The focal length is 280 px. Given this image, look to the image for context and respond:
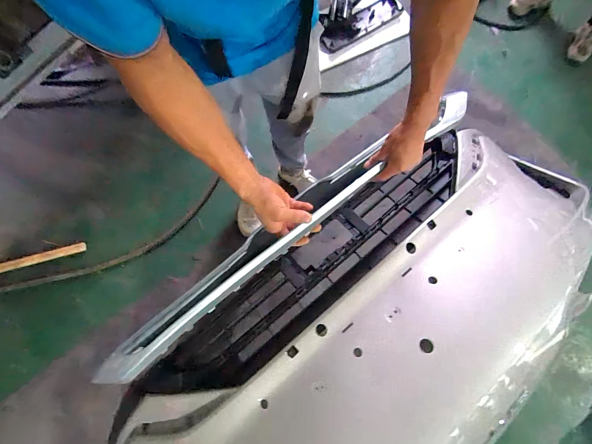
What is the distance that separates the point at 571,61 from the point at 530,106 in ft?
1.360

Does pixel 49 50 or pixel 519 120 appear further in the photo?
pixel 519 120

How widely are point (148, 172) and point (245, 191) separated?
112.3 centimetres

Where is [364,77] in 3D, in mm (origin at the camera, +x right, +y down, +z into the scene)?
(368, -778, 1534)

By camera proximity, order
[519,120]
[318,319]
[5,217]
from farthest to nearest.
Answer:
[519,120] → [5,217] → [318,319]

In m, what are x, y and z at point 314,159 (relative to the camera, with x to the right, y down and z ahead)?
(0.097, -0.322, 1.470)

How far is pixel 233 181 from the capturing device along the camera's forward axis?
0.471 meters

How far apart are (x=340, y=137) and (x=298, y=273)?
0.974 m

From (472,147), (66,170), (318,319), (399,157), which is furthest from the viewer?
(66,170)

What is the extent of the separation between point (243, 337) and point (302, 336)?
151 millimetres

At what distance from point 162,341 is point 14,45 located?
1.034 meters

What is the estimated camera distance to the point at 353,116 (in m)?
1.457

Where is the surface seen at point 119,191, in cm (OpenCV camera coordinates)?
(-84.4, -14.3, 135.7)

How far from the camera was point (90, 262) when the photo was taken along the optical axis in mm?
1256

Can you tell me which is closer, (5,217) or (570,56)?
(5,217)

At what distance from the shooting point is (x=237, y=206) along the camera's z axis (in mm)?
1288

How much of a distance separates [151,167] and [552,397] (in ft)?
6.973

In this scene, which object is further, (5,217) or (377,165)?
(5,217)

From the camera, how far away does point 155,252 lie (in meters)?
1.256

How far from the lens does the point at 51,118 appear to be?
146.0 cm

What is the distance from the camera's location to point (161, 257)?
1.242 metres

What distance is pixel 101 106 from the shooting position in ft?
5.230

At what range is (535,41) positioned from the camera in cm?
168.1
